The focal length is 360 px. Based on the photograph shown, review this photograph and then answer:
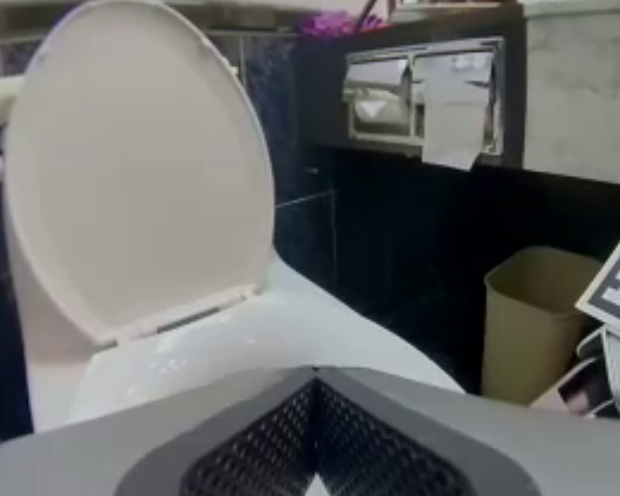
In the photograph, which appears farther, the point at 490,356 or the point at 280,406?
the point at 490,356

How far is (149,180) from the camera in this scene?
448 millimetres

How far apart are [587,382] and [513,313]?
0.467 metres

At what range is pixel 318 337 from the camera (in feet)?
1.459

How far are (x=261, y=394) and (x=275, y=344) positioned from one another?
0.351 meters

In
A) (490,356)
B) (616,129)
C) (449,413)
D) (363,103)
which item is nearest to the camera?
(449,413)

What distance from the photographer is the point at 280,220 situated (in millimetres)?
882

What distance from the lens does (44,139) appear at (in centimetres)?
36.4

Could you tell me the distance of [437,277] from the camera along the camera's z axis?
123.9cm

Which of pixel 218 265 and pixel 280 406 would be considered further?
pixel 218 265

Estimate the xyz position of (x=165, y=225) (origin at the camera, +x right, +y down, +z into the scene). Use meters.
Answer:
(-0.193, -0.027, 0.465)

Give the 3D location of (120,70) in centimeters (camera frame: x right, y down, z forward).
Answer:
(-25.4, -22.8, 40.6)

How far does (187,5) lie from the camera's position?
584 mm

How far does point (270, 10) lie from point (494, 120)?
1.796 feet

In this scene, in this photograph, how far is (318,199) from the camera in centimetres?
93.1

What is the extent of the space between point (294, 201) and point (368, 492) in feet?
2.681

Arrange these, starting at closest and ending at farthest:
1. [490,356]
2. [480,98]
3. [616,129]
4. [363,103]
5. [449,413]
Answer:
[449,413], [616,129], [480,98], [363,103], [490,356]

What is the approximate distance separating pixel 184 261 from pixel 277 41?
54.8 centimetres

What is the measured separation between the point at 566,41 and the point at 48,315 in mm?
729

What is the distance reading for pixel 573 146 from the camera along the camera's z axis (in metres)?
0.381

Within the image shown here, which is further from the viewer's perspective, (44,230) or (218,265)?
(218,265)

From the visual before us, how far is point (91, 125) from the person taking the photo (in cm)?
39.7

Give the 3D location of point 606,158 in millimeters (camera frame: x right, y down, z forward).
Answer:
(360, -95, 353)
